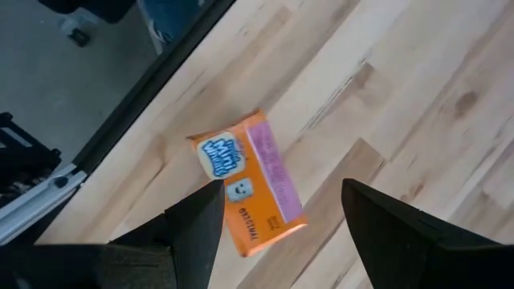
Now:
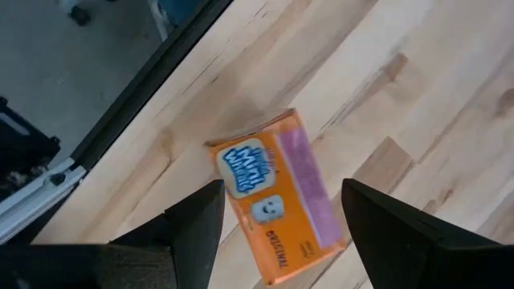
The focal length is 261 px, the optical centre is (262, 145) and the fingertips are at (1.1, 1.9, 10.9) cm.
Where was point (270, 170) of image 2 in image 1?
[241, 158]
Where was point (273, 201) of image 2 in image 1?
[244, 183]
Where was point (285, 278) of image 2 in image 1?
[256, 249]
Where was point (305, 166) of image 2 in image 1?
[270, 154]
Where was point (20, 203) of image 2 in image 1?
[23, 206]
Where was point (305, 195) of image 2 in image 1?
[271, 178]
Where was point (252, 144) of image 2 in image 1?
[226, 137]
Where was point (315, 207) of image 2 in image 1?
[279, 188]
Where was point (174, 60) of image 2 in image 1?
[165, 75]
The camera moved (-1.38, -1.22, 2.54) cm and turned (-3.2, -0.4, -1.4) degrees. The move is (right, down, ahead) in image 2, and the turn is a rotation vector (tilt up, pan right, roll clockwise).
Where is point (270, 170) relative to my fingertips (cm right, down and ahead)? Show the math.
Same point in image 1: (241, 158)
Lens distortion: small
Without the rotation = (241, 158) rotated by (3.2, 0.4, 1.4) degrees = (243, 143)
Shift in x = 243 - 270 = -27 px
Pixels from centre = 243 - 262 = -19 px
Depth = (focal length * move right - pixels from centre * move ahead) / shift = (261 * (-1.38) - (-19) * 2.54) / (-27) = (-360.18 - (-48.26)) / (-27) = -311.92 / (-27) = 11.6 cm
Right of the camera = (x - centre x) * depth / focal length = (270 - 262) * 11.6 / 261 = 0.4 cm
Down from the camera = (y - centre y) * depth / focal length = (170 - 145) * 11.6 / 261 = 1.1 cm
Offset = (right, down, depth) - fingertips = (0.4, 1.1, 11.6) - (1.1, 1.9, 10.9) = (-0.7, -0.8, 0.7) cm
Is that point where the fingertips would close? maybe
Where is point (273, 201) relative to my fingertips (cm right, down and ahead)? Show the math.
Same point in image 1: (244, 183)
Lens distortion: small
Without the rotation = (244, 183) rotated by (3.2, 0.4, 1.4) degrees = (245, 168)
Shift in y = 168 - 201 = -33 px
Pixels from centre = 168 - 145 = 23 px
Depth = (focal length * move down - pixels from centre * move ahead) / shift = (261 * (-1.22) - 23 * 2.54) / (-33) = (-318.42 - 58.42) / (-33) = -376.84 / (-33) = 11.4 cm
Right of the camera = (x - centre x) * depth / focal length = (273 - 262) * 11.4 / 261 = 0.5 cm
Down from the camera = (y - centre y) * depth / focal length = (201 - 145) * 11.4 / 261 = 2.4 cm
Offset = (right, down, depth) - fingertips = (0.5, 2.4, 11.4) - (1.1, 1.9, 10.9) = (-0.6, 0.5, 0.5) cm
Is that point where the fingertips would close? yes
